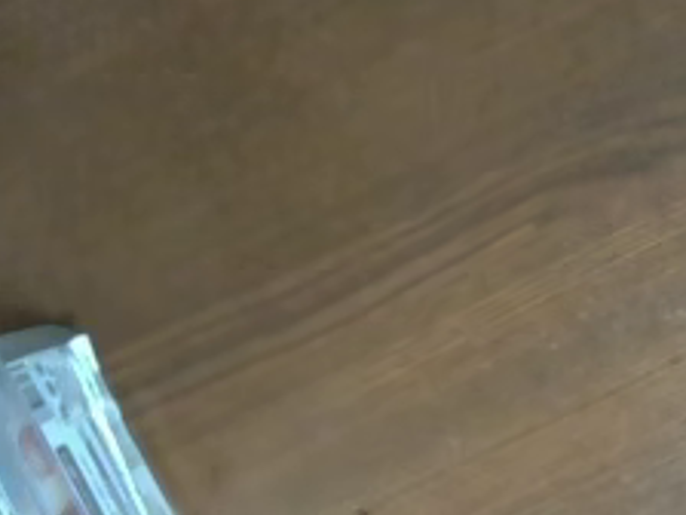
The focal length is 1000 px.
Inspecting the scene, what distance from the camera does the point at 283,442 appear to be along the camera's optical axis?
1.366 ft

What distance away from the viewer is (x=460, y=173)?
15.31 inches

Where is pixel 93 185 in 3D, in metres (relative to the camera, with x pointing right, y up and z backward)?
(-0.096, 0.029, -0.423)

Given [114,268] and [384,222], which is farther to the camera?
[114,268]

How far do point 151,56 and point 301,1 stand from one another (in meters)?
0.06

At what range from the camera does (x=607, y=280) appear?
0.38 metres

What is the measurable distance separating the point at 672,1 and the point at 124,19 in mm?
215

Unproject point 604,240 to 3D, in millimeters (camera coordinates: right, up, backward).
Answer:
(102, 7, -379)

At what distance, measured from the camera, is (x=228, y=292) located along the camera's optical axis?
41.5 cm

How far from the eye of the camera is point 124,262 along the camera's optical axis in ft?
1.39

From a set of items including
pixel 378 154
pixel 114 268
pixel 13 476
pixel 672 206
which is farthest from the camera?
pixel 114 268

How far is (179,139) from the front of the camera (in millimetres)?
413

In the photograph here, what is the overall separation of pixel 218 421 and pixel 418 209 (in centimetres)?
11.8

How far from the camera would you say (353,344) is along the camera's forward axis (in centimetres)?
40.6

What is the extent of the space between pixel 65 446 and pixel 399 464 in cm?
12.3

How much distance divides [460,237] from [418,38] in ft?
0.26

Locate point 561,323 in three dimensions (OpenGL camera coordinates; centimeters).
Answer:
(8.7, -2.6, -38.6)

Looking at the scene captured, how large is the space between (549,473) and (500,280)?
0.264ft

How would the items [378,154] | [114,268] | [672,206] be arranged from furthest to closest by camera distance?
[114,268], [378,154], [672,206]

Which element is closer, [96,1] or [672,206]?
[672,206]

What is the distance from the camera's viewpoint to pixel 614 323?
38.1cm

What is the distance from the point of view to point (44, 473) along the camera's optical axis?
13.89 inches

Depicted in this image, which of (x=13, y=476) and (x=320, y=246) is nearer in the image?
(x=13, y=476)
